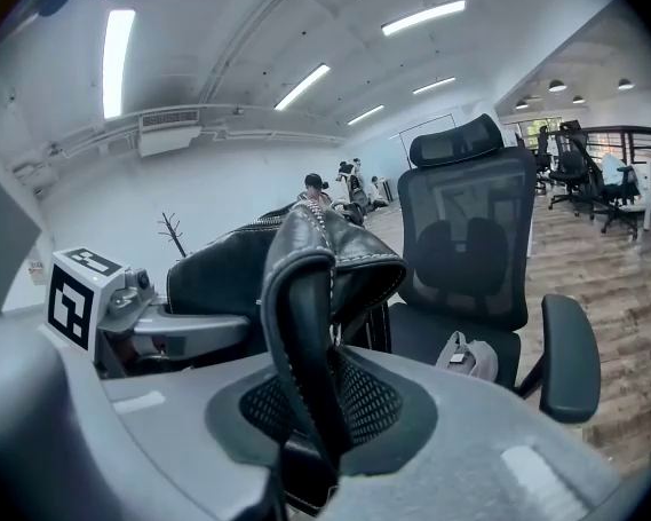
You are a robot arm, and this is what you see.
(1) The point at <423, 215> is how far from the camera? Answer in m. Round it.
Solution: roughly 0.59 meters
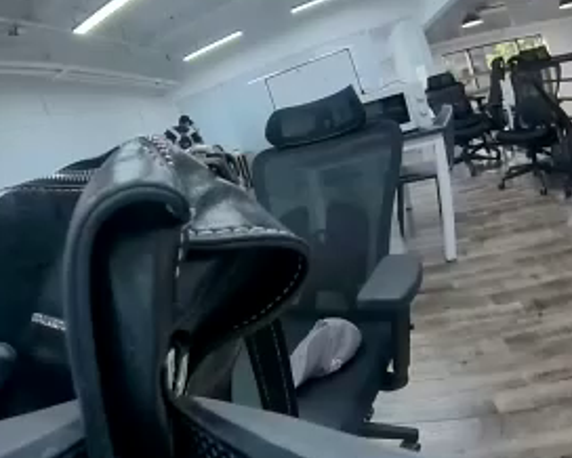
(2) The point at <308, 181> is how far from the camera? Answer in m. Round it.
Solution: roughly 1.07 meters
